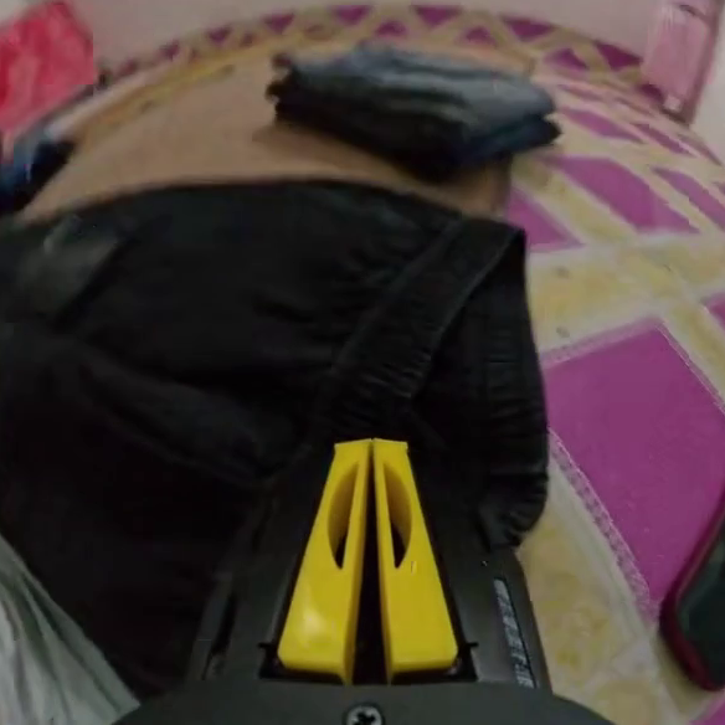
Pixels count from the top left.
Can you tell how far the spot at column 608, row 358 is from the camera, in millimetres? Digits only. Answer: 227
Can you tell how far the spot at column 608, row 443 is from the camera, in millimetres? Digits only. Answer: 190
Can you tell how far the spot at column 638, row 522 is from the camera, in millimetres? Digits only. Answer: 159
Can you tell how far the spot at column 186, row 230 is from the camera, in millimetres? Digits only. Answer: 299
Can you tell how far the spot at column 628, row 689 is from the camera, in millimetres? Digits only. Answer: 102
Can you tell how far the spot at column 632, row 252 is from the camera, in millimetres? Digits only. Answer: 303
